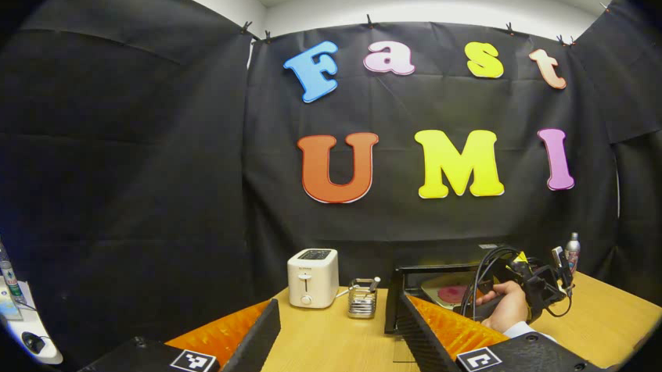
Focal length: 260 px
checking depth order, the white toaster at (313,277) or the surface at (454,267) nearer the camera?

Should be the surface at (454,267).

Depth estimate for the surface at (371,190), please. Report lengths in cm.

Maybe 86.1 centimetres.

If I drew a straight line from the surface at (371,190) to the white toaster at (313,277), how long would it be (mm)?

I'd say 413 millimetres.

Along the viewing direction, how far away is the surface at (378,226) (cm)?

Roughly 83.5 centimetres.

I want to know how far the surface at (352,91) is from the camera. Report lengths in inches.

Looks like 36.8 inches.

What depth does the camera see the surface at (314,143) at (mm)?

Roughly 933 millimetres from the viewpoint.

